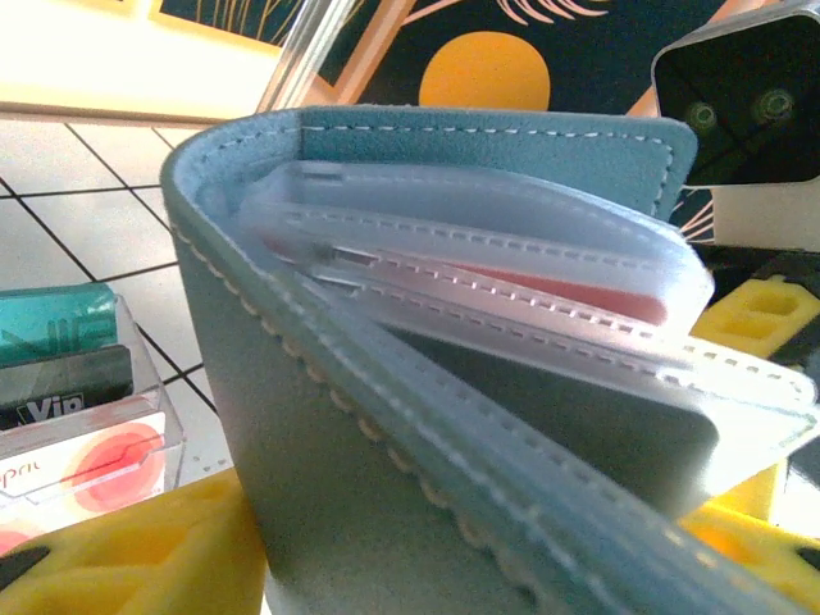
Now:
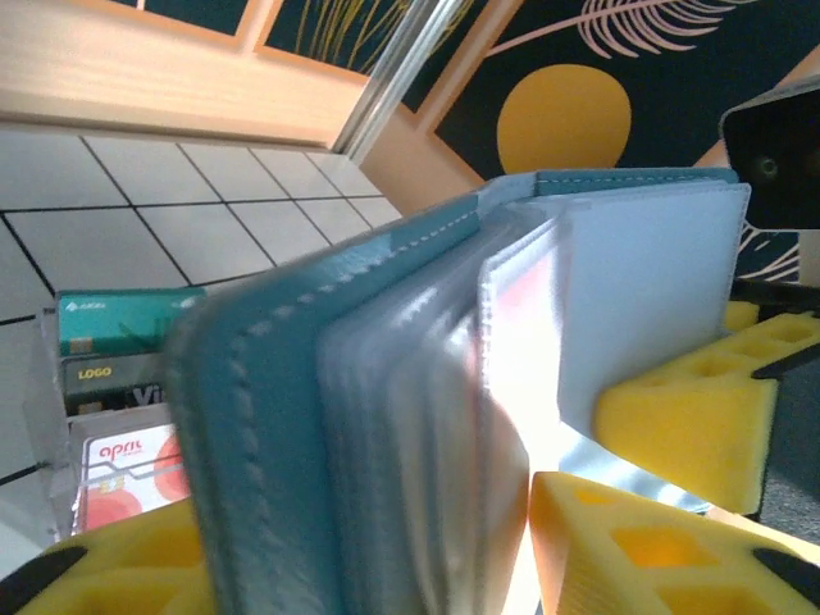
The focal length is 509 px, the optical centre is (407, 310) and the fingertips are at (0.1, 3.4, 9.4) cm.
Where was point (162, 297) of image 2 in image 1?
[57, 297]
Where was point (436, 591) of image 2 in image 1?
out of view
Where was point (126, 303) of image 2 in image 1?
[9, 305]
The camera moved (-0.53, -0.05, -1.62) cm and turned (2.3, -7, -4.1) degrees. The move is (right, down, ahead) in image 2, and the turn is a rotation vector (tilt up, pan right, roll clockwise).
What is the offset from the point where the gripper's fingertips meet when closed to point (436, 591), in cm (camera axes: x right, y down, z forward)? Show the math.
Same point in image 1: out of view, so can't triangulate
Depth: about 7.7 cm
Right of the camera = (x - centre x) * depth / focal length = (436 - 407) * 7.7 / 509 = 0.4 cm
Down from the camera = (y - centre y) * depth / focal length = (591 - 310) * 7.7 / 509 = 4.3 cm
Offset = (right, down, depth) - fingertips = (0.4, 4.3, 7.7) - (0.1, 3.4, 9.4) = (0.3, 0.9, -1.7) cm
Would closing now pinch that exact spot? yes
